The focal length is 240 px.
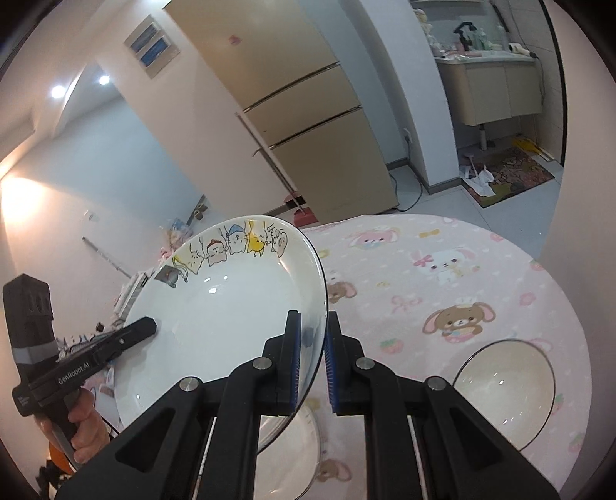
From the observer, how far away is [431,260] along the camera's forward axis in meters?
0.32

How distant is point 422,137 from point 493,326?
4.048 feet

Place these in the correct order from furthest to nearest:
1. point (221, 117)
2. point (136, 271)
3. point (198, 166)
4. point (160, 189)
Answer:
point (160, 189), point (136, 271), point (198, 166), point (221, 117)

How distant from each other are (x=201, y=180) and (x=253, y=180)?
46.5 centimetres

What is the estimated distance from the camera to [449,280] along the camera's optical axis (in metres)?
0.28

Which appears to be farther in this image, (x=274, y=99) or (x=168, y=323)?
(x=274, y=99)

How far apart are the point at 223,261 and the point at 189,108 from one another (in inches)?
69.22

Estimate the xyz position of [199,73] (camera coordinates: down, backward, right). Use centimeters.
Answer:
(-125.7, -113.1, -73.6)

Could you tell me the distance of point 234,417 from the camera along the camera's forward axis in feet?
0.16

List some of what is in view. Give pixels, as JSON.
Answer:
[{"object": "cream bowl", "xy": [508, 388]}]

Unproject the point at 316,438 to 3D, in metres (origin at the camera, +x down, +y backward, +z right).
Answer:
(0.200, -0.204, 0.011)

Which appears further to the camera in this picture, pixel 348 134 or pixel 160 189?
pixel 160 189

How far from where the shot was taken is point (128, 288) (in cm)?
67.0

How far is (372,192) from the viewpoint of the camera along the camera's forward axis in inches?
51.72

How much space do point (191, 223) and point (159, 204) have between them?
24.43 inches

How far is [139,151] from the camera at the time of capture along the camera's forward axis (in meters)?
2.46

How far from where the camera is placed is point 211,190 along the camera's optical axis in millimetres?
1881

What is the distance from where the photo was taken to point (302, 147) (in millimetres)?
1123
